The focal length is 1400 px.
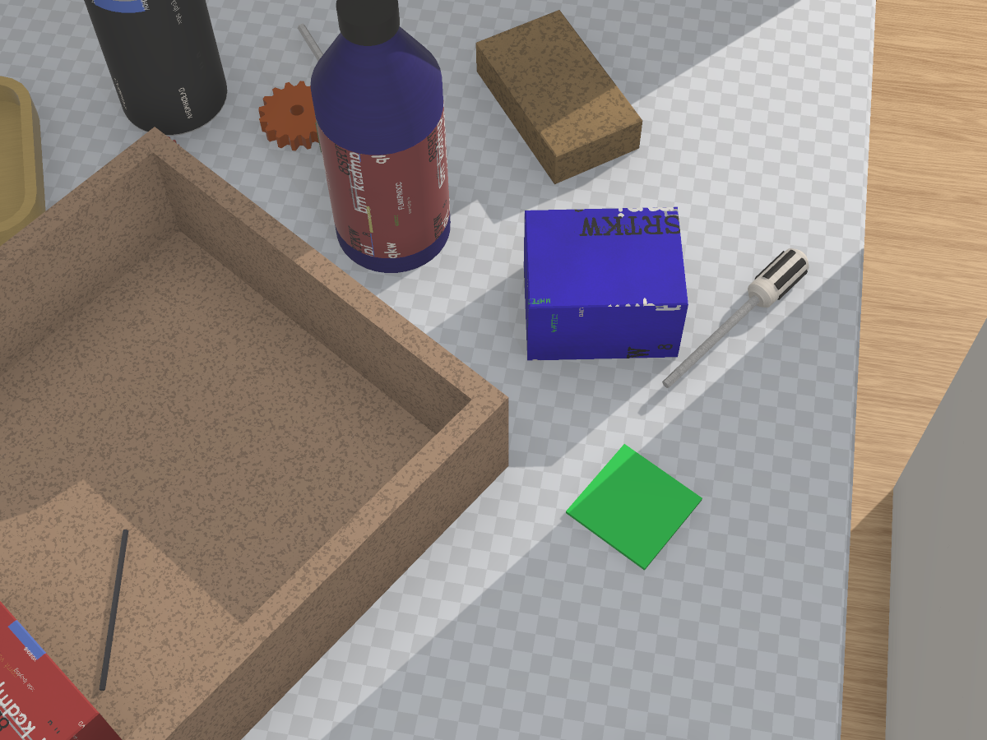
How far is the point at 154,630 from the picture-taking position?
0.70 metres

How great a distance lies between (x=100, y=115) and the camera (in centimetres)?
87.6

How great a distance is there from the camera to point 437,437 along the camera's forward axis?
67.4 centimetres

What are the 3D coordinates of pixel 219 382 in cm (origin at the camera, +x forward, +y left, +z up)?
(77.4, 15.2, -0.7)

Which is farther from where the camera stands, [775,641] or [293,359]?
[293,359]

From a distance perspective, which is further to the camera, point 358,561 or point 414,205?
point 414,205

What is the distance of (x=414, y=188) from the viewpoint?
0.75m

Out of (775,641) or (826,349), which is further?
(826,349)

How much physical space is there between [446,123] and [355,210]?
130mm

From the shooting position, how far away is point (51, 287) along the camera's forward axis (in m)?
0.77

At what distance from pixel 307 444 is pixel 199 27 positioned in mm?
255

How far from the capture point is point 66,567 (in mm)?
719

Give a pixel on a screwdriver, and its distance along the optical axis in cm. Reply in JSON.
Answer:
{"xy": [758, 295], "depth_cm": 78.7}

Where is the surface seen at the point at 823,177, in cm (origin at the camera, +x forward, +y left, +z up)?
(84.6, -19.9, 11.7)

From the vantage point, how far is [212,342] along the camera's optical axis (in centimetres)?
78.7

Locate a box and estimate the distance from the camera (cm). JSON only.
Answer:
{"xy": [604, 284], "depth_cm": 74.2}

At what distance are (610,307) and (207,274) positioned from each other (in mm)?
240

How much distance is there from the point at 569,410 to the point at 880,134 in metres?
1.30

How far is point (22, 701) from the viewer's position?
614 mm
